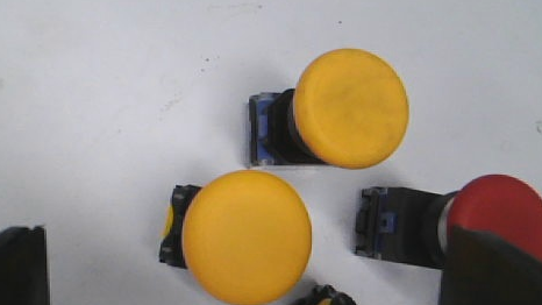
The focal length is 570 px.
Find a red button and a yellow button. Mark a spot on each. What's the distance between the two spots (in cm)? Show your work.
Red button: pixel (498, 204), depth ≈ 19.0 cm
Yellow button: pixel (247, 225), depth ≈ 16.7 cm
Difference across the image ≈ 8.3 cm
Depth difference = 19.0 − 16.7 = 2.3 cm
Straight-line distance = √(difference across the image² + depth difference²) = √(8.3² + 2.3²) = 8.6 cm
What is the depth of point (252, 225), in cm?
16.7
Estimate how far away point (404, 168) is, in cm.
26.4
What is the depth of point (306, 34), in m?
0.261
